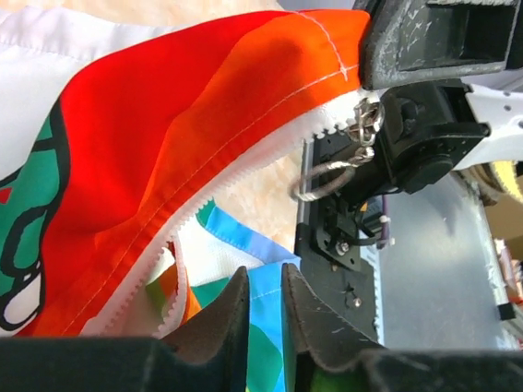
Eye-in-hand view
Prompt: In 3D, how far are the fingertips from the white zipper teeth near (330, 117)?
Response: 6.5 centimeters

